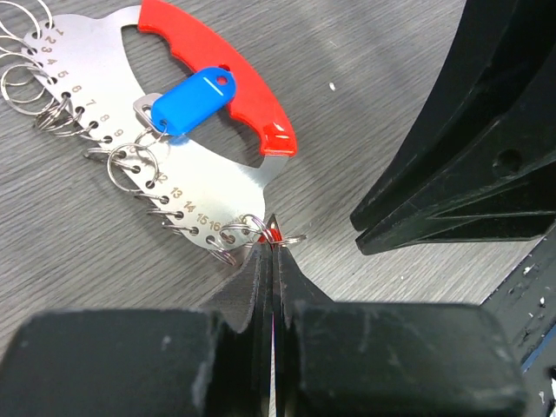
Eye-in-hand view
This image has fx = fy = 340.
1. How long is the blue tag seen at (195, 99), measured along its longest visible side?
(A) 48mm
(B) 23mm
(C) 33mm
(A) 48mm
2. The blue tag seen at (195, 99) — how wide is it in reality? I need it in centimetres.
2.1cm.
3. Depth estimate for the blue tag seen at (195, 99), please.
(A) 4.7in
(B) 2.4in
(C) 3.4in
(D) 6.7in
(D) 6.7in
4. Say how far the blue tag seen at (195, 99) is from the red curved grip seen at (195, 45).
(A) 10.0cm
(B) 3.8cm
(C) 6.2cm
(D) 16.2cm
(B) 3.8cm
